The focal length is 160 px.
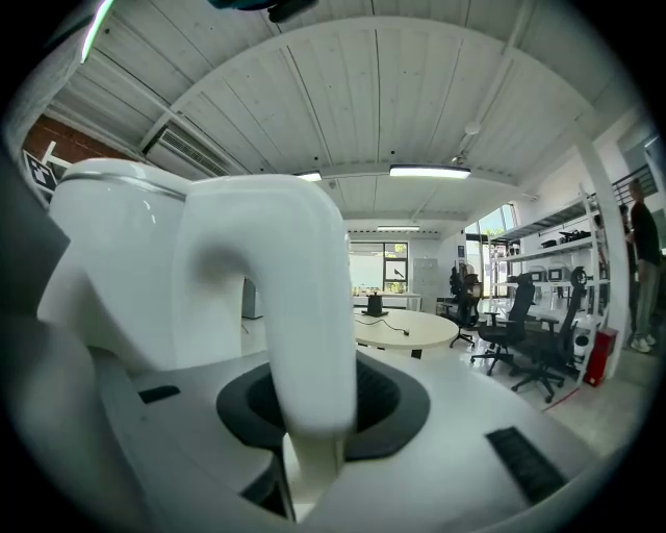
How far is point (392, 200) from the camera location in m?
3.00

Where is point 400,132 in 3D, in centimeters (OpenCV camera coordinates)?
(81.0, -160.3, 142.7)

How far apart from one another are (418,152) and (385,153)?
0.46m

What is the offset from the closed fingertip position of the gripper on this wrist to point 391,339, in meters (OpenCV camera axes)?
(0.314, 0.309, 0.626)

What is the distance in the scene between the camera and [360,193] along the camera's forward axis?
288.3 centimetres

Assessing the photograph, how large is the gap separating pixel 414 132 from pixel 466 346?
3106 millimetres

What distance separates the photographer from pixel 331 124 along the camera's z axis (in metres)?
1.43

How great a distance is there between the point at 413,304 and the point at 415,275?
0.92 m

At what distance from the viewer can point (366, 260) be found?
15.512 ft

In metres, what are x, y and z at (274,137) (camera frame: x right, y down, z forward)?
(-0.727, -1.670, 1.606)

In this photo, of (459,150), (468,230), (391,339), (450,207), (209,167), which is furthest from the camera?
(468,230)

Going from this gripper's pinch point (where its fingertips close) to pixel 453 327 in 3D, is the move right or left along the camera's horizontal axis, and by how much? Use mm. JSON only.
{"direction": "right", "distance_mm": 795}

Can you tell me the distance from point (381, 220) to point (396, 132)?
7.433 feet

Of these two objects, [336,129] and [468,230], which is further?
[468,230]

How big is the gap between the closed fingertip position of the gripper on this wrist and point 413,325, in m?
1.06

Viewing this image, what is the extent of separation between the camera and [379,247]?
4663mm

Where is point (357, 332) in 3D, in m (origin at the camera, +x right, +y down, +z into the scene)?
(0.146, 0.358, 0.840)

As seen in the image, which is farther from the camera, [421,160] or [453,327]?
[421,160]

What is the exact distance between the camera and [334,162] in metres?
2.09

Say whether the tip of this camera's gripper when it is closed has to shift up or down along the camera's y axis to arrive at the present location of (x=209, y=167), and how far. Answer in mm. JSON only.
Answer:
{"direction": "up", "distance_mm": 1514}

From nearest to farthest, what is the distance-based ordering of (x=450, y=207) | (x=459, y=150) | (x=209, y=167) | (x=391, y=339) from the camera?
(x=391, y=339)
(x=459, y=150)
(x=209, y=167)
(x=450, y=207)

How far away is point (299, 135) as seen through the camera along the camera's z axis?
5.255 ft

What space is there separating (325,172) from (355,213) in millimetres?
1691

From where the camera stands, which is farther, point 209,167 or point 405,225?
point 405,225

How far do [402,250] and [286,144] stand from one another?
4.06 m

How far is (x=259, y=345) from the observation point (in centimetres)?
201.3

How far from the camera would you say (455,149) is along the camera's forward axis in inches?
56.82
